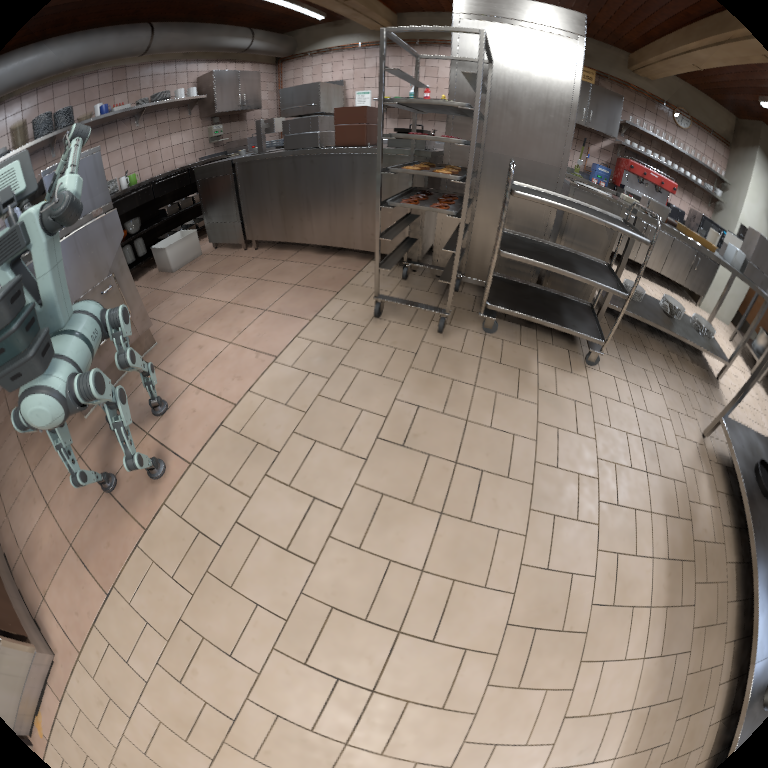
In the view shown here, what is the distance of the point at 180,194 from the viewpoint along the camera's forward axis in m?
2.598

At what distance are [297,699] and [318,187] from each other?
8.635 feet

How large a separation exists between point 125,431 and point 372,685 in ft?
3.575

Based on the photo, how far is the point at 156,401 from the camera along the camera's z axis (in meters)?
1.133

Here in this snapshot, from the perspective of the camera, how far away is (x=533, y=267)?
1700 millimetres

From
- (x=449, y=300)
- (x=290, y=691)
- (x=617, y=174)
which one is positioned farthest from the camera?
(x=617, y=174)

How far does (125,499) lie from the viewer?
0.863 meters

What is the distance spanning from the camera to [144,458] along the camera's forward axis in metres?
0.844

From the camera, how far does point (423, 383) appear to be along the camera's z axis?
1348 mm

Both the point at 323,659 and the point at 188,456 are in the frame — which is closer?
the point at 323,659

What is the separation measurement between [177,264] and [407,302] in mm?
2234

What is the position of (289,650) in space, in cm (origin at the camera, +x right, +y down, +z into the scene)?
(-27.1, 76.4, 61.3)

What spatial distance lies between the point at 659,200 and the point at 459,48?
3201mm

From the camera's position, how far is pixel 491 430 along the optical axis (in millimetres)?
1179

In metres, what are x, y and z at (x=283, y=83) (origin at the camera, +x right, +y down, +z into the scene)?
(-1.543, -4.614, 2.892)

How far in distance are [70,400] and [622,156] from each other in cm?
513.9

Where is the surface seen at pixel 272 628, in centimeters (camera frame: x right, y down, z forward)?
(-32.7, 71.7, 65.5)

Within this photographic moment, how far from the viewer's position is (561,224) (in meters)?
1.463

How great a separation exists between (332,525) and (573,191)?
2.055 m

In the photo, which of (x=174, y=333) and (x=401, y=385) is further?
(x=174, y=333)

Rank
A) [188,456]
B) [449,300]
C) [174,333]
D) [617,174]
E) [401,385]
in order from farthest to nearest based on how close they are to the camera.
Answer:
[617,174], [174,333], [449,300], [401,385], [188,456]

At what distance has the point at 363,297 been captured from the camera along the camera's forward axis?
6.019 ft
